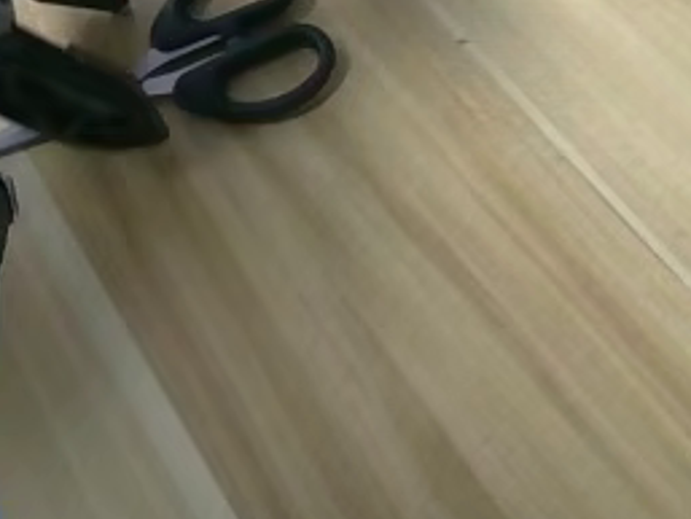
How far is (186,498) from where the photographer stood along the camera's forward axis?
278mm

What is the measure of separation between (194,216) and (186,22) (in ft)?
0.237

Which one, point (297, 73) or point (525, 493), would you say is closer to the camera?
point (525, 493)

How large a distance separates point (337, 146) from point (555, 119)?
0.214 feet

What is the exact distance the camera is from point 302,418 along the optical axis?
28.4 cm

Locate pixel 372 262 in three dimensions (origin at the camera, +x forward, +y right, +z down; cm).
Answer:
(30.1, 0.8, 0.0)

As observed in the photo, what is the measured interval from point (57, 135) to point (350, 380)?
0.376 ft

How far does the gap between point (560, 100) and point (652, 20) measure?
0.141 feet

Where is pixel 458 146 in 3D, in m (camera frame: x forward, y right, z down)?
(0.315, 0.034, -0.034)

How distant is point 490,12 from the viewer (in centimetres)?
33.4

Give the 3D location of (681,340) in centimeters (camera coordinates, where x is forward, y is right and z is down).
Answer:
(28.7, 8.8, 2.0)

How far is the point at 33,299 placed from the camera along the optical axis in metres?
0.303

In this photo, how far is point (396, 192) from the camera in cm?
31.0

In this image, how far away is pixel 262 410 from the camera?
0.286 metres

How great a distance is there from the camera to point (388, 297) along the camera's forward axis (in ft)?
0.974

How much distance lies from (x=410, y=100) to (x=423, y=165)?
0.023m

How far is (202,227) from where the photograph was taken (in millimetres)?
309

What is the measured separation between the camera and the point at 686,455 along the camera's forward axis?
0.275 metres

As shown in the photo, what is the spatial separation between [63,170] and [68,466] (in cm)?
9.0
